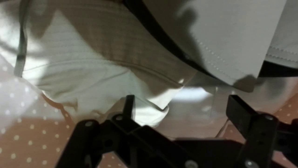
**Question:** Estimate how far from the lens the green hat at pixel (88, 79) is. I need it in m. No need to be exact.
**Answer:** 0.18 m

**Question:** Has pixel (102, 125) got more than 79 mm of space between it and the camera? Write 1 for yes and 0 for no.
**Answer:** 1

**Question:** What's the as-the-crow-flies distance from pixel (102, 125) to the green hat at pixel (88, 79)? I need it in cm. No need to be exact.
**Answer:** 8 cm

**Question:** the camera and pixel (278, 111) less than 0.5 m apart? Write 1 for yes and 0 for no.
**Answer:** 1

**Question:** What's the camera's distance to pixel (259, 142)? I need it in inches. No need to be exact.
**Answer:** 3 in

